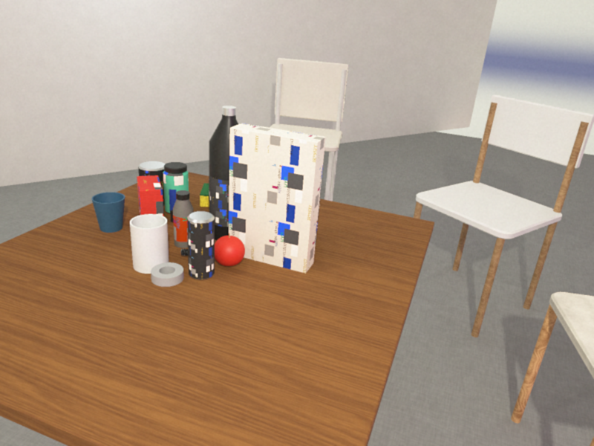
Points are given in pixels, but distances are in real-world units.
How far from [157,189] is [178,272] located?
0.933 ft

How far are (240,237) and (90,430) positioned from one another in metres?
0.520

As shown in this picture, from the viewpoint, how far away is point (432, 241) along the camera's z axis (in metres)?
2.675

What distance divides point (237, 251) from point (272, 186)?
0.158m

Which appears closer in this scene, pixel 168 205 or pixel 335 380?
pixel 335 380

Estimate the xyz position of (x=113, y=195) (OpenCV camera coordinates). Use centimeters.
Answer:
(-44.9, -6.8, 117.3)

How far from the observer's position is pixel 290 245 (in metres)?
1.027

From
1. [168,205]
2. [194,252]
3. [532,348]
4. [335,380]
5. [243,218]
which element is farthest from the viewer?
[532,348]

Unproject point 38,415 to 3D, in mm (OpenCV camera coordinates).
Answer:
(-346, 258, 645)

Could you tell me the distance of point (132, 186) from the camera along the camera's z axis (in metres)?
1.439

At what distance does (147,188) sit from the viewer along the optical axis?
45.80 inches

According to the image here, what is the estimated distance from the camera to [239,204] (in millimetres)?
1036

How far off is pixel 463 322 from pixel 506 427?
543mm

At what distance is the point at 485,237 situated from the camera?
109.16 inches

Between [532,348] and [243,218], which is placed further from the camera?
[532,348]

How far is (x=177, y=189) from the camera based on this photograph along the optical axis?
1.239 metres

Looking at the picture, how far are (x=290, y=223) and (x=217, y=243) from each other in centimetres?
16.3

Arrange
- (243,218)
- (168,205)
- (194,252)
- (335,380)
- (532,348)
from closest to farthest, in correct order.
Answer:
(335,380)
(194,252)
(243,218)
(168,205)
(532,348)

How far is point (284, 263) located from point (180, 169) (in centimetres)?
39.2

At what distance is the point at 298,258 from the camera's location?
3.385ft

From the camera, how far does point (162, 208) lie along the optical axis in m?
1.185

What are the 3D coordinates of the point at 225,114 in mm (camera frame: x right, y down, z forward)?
(-157, -239, 1054)

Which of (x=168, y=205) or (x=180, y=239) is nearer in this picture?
(x=180, y=239)
